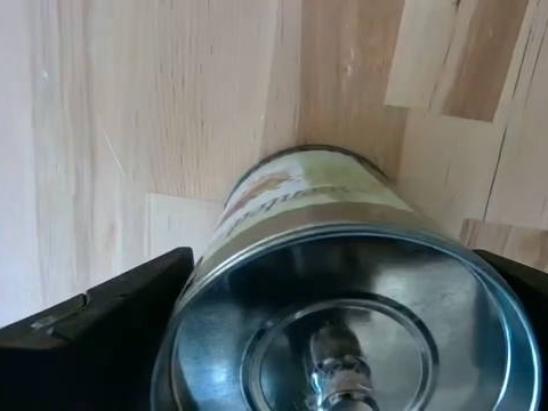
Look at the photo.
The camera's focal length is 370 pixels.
Q1. Does pixel (280, 47) lie farther from the camera than pixel (178, 346)?
A1. yes

Q2. If I drew a straight line from pixel (280, 47) to pixel (24, 51), how long would it be (centimetres)? Leave out the unit.
A2. 9

Q3. Depth of pixel (332, 129) from the viewer (centimetres)? Leave out the unit.
A3. 14

